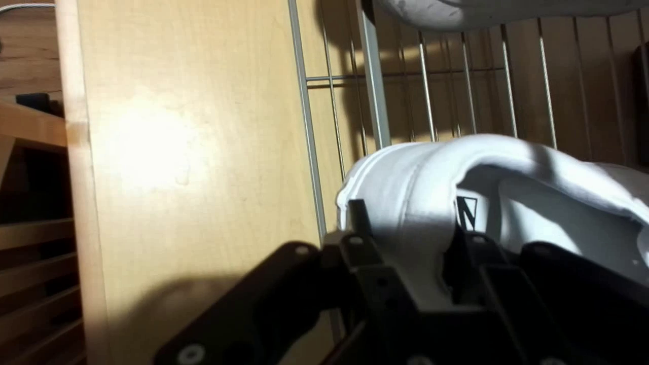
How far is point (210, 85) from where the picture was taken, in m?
0.42 meters
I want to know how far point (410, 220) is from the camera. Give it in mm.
138 millimeters
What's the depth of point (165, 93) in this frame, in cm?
41 centimeters
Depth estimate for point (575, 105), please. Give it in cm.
54 centimeters
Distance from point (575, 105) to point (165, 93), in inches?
22 inches
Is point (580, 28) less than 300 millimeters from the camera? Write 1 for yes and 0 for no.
0
